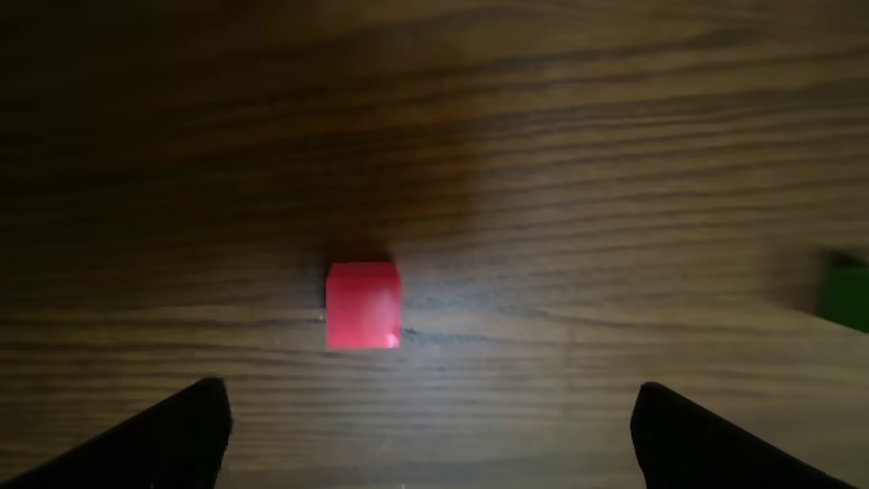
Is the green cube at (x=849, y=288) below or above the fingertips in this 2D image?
above
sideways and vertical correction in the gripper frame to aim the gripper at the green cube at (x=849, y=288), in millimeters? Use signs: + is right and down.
+190, +31
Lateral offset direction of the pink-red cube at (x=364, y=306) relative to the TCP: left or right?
left
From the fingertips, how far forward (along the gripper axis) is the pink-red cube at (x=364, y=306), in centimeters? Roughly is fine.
6
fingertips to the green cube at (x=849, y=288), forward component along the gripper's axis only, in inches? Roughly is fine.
4
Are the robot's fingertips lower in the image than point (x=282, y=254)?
yes
